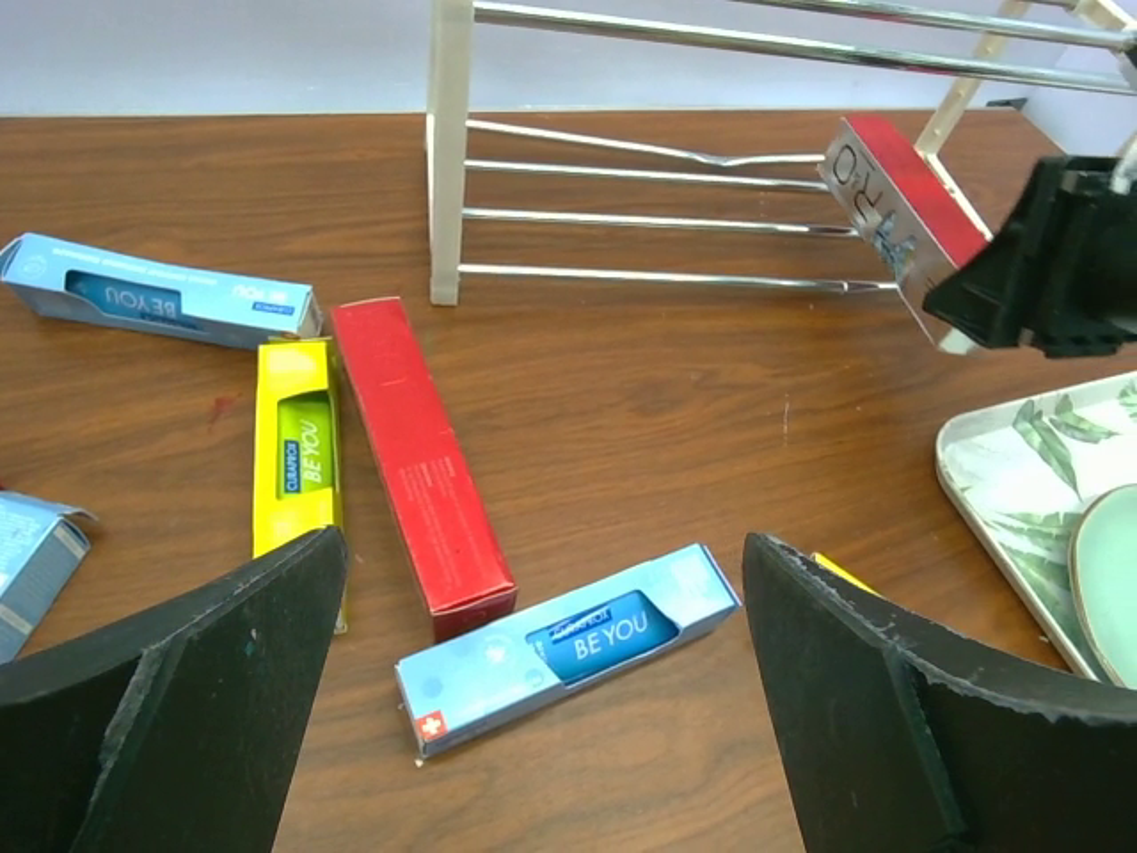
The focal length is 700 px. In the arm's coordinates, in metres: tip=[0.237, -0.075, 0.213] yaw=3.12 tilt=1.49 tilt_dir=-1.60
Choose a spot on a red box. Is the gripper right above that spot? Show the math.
Red box: pixel (468, 585)
Spot straight below the gripper: (488, 757)
Gap right in the picture ≈ -0.016 m
Gap up in the picture ≈ 0.061 m
Picture right, in the arm's axes = (cos(yaw), sin(yaw)) = (cos(3.12), sin(3.12)) = (-1.000, 0.022)
Picture up, in the arm's axes = (-sin(yaw), cos(yaw)) = (-0.022, -1.000)
Move = gap right × picture right + gap up × picture up = -0.016 × (-1.000, 0.022) + 0.061 × (-0.022, -1.000) = (0.015, -0.061) m
Goal = tip + move = (0.237, -0.075) + (0.015, -0.061) = (0.252, -0.136) m
Distance to move = √(0.015² + (-0.061)²) = 0.063 m
Lined up (within 0.02 m)? 0.063 ≥ 0.02, so no
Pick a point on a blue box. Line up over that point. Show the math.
Blue box: pixel (468, 685)
Spot straight below the gripper: (488, 757)
Gap right in the picture ≈ -0.012 m
Gap up in the picture ≈ 0.022 m
Picture right, in the arm's axes = (cos(yaw), sin(yaw)) = (cos(3.12), sin(3.12)) = (-1.000, 0.022)
Picture up, in the arm's axes = (-sin(yaw), cos(yaw)) = (-0.022, -1.000)
Move = gap right × picture right + gap up × picture up = -0.012 × (-1.000, 0.022) + 0.022 × (-0.022, -1.000) = (0.012, -0.022) m
Goal = tip + move = (0.237, -0.075) + (0.012, -0.022) = (0.249, -0.097) m
Distance to move = √(0.012² + (-0.022)²) = 0.025 m
Lined up before moving (within 0.02 m)? 0.025 ≥ 0.02, so no
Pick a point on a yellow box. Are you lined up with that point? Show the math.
Yellow box: pixel (297, 498)
Spot straight below the gripper: (488, 757)
Gap right in the picture ≈ -0.101 m
Gap up in the picture ≈ 0.104 m
Picture right, in the arm's axes = (cos(yaw), sin(yaw)) = (cos(3.12), sin(3.12)) = (-1.000, 0.022)
Picture up, in the arm's axes = (-sin(yaw), cos(yaw)) = (-0.022, -1.000)
Move = gap right × picture right + gap up × picture up = -0.101 × (-1.000, 0.022) + 0.104 × (-0.022, -1.000) = (0.099, -0.106) m
Goal = tip + move = (0.237, -0.075) + (0.099, -0.106) = (0.336, -0.181) m
Distance to move = √(0.099² + (-0.106)²) = 0.145 m
Lined up (within 0.02 m)? 0.145 ≥ 0.02, so no
